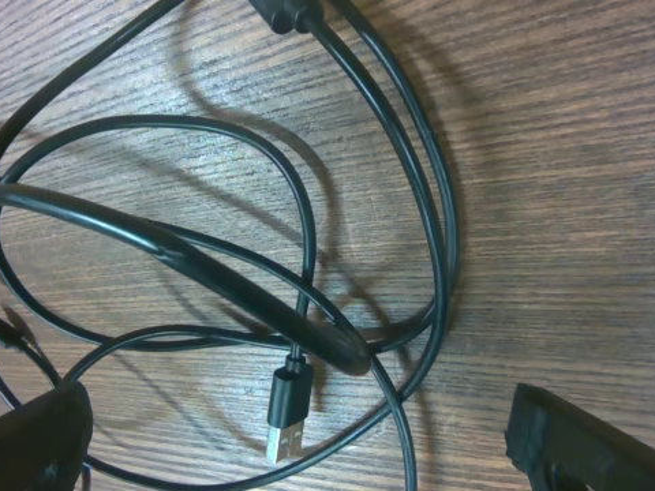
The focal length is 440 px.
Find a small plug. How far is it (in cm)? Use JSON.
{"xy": [294, 375], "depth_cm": 12.8}
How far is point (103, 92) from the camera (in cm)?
14.2
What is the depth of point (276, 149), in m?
0.120
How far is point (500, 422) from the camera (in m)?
0.119
